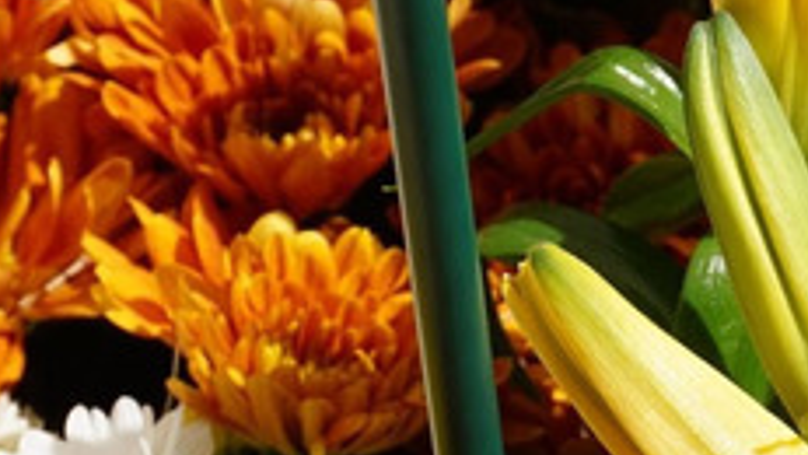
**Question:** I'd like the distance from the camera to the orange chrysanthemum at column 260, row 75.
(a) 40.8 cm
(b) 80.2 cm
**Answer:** b

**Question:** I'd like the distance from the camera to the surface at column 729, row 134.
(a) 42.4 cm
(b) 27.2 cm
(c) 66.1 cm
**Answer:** c

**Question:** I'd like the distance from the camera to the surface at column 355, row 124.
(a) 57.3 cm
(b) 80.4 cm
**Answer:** b

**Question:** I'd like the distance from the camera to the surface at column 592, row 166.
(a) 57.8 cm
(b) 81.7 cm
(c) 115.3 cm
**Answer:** b

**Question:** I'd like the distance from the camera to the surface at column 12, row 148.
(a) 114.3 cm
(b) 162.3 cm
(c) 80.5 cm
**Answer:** c

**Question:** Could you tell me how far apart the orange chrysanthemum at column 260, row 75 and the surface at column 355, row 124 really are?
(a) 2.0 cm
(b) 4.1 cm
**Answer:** a

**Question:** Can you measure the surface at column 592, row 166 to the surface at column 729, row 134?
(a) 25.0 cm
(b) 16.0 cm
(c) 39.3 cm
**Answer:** b

